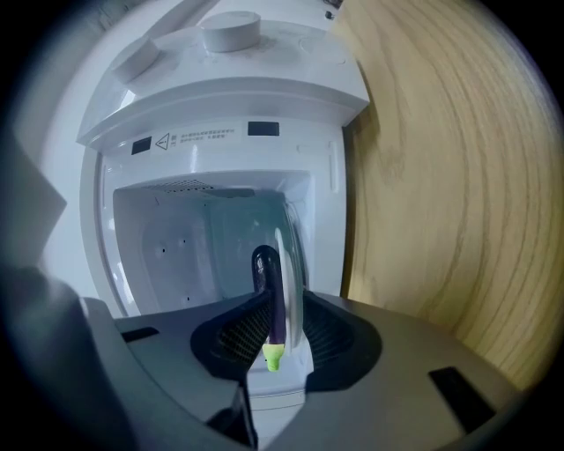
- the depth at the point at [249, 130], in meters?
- 0.083 m, roughly.
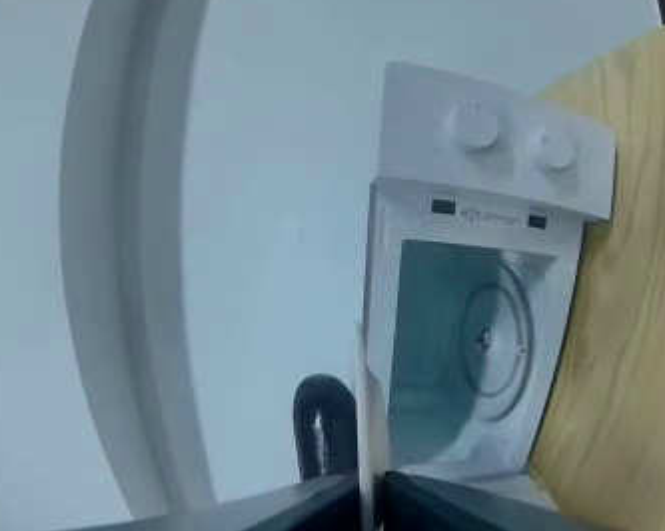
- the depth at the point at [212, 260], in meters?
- 0.598 m, roughly.
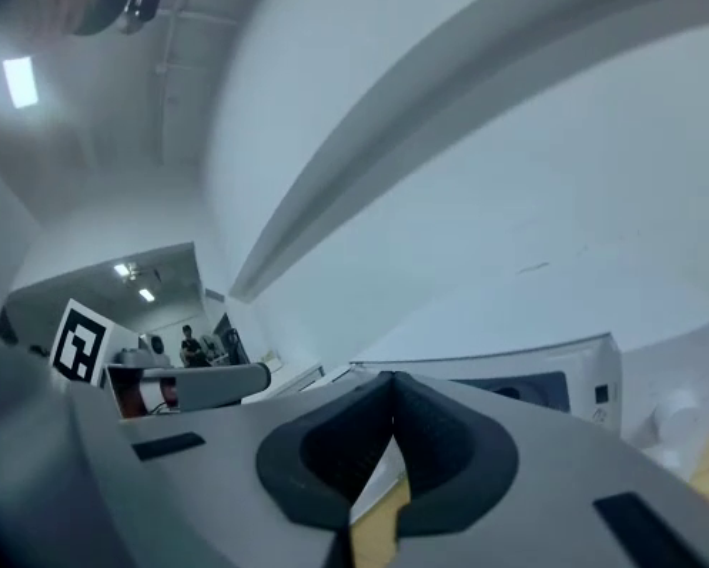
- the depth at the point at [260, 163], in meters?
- 0.831 m, roughly.
